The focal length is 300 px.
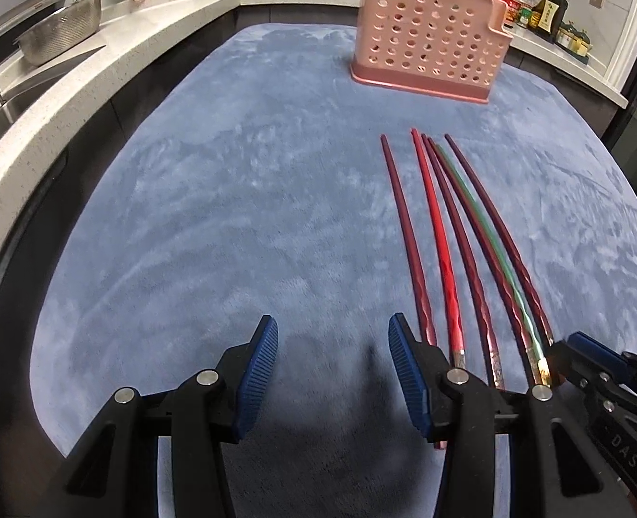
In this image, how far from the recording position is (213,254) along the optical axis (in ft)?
0.584

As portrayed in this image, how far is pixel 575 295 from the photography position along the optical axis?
0.166 metres

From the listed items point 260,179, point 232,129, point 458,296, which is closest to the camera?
point 458,296

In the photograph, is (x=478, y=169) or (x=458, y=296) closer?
(x=458, y=296)

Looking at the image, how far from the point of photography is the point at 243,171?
0.706 ft

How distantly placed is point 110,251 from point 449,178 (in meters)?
0.270

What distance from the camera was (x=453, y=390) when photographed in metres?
0.071

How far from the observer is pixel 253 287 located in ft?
0.553

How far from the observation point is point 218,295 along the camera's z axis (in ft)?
0.541

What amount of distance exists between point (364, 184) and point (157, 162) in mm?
178

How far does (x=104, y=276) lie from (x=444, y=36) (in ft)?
1.264

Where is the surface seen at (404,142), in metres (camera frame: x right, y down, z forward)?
(0.076, -0.103, 0.240)

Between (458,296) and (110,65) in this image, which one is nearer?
(458,296)

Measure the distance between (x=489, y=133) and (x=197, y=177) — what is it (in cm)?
29.7

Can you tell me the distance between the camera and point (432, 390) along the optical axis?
7.4cm

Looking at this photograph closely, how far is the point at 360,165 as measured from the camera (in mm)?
222

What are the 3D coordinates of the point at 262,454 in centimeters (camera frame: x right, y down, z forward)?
(-2.9, 9.8, 12.3)

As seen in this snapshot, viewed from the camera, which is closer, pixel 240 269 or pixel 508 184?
pixel 240 269

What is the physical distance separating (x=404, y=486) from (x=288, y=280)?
0.439 ft

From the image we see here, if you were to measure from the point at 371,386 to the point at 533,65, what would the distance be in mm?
952

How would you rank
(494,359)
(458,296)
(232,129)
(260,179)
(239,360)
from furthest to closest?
(232,129)
(260,179)
(458,296)
(494,359)
(239,360)

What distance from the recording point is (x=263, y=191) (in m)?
0.205

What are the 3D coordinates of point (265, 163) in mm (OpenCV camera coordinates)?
(-42, -74, 220)
